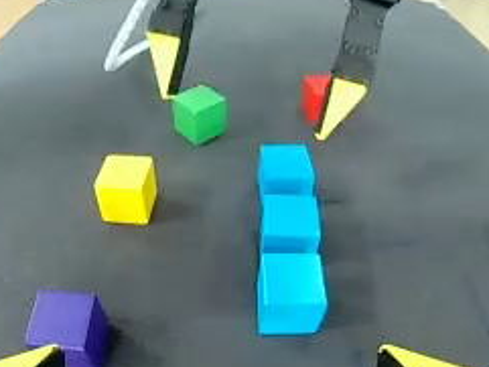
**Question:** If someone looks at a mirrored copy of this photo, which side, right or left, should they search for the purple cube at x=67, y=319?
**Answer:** Right.

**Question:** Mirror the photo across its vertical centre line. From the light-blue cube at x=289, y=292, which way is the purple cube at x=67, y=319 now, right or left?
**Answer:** Right.

